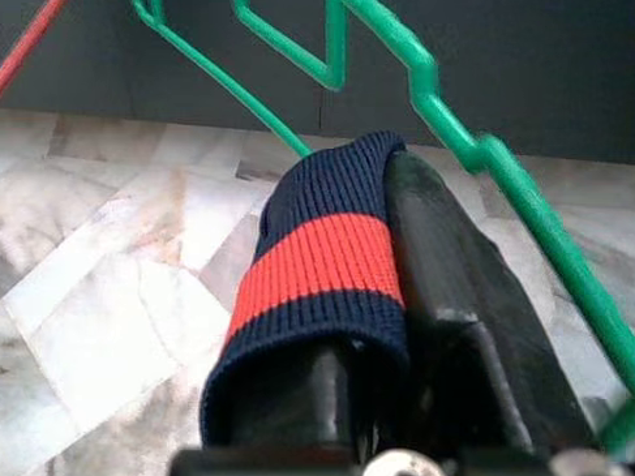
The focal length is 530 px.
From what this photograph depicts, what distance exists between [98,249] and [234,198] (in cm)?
31.4

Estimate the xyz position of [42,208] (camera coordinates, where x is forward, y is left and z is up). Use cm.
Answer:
(117.0, 63.6, 6.9)

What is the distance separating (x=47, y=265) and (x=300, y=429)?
44.44 inches

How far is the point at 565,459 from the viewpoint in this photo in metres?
0.065

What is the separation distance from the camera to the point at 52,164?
1.279 metres

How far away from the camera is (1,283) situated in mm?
1019

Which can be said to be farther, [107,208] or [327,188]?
[107,208]

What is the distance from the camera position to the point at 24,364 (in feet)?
2.953

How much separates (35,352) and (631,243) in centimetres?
119.4

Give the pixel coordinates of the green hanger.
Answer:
(423, 69)

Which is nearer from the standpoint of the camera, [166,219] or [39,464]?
[39,464]

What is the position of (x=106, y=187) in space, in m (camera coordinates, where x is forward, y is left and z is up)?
(1.220, 0.506, 0.122)

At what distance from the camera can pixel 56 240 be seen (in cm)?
109.6

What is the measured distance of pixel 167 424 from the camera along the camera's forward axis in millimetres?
831

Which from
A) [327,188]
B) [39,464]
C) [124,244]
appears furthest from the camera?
[124,244]

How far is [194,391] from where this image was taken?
2.852 feet

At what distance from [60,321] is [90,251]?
0.175 metres

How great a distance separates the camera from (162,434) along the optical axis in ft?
2.690
